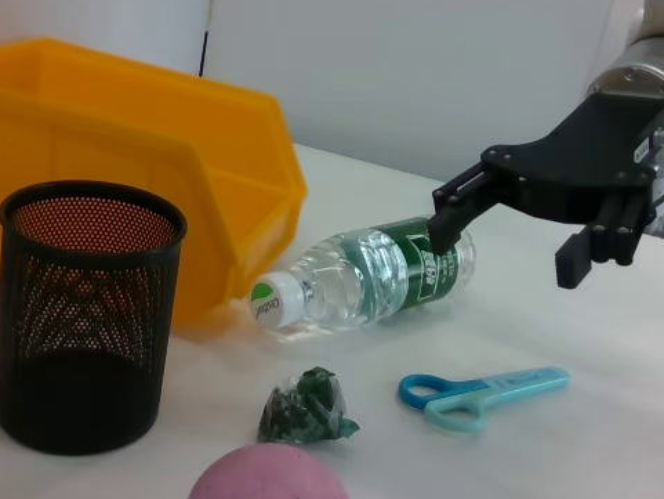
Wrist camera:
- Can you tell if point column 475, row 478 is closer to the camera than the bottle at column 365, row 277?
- yes
